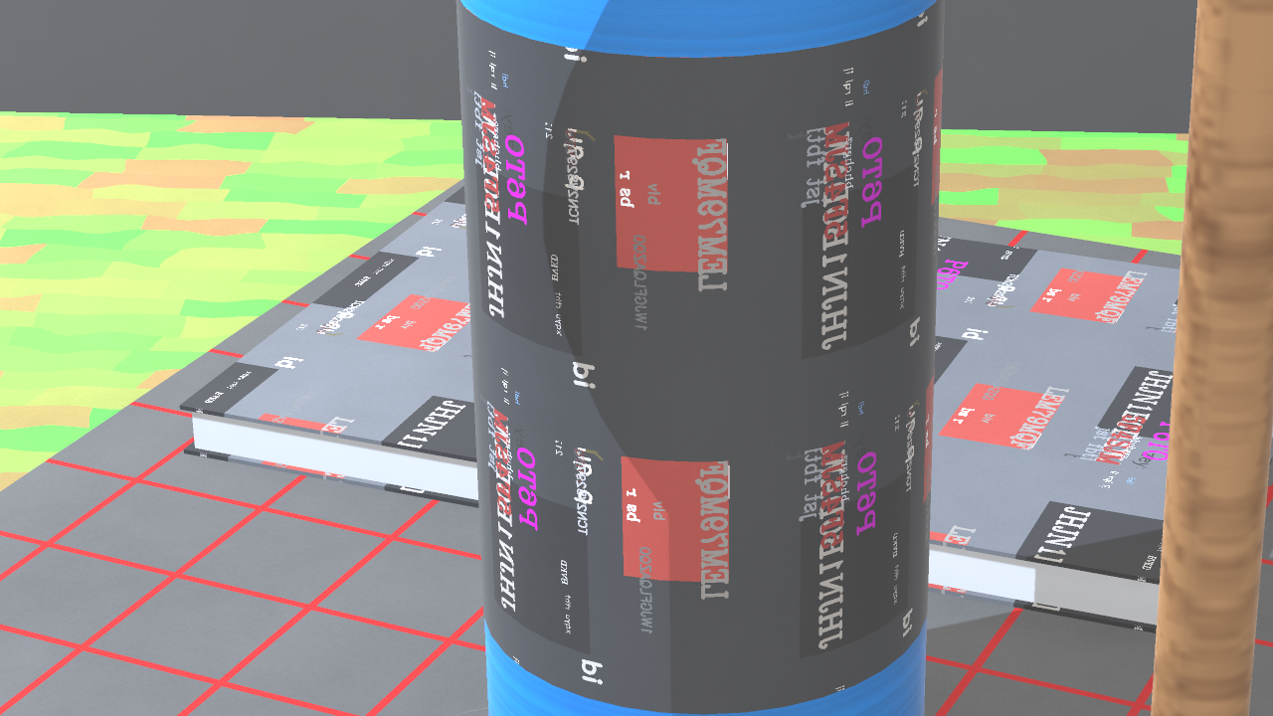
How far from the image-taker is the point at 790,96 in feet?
1.386

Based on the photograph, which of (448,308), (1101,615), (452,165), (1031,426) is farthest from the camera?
(452,165)

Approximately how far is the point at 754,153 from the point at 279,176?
0.393 metres

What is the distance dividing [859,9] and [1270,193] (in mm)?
72

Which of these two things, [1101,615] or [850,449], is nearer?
[850,449]

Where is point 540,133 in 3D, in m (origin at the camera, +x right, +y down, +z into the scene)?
(-0.014, -0.033, 0.432)

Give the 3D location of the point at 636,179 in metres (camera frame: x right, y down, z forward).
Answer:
(0.000, -0.026, 0.427)

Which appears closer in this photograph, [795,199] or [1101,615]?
[795,199]

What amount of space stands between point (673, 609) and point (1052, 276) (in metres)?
0.262

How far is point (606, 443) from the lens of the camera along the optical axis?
44.7 cm

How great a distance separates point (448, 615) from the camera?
575 mm

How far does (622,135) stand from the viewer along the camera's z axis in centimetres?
42.5

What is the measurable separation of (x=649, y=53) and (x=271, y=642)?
0.631 feet

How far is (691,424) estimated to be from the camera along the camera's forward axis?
0.442 meters

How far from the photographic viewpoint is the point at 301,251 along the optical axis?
75.0 centimetres

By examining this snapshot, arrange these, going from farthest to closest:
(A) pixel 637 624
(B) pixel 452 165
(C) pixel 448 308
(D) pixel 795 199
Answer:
(B) pixel 452 165, (C) pixel 448 308, (A) pixel 637 624, (D) pixel 795 199

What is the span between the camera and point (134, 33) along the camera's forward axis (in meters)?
1.046

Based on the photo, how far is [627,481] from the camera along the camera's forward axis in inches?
17.67

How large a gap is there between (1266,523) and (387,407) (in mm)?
189

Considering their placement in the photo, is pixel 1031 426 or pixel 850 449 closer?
pixel 850 449

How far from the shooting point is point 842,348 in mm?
444

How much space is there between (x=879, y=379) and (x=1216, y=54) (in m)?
0.096

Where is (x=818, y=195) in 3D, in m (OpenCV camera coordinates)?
(0.027, -0.024, 0.431)
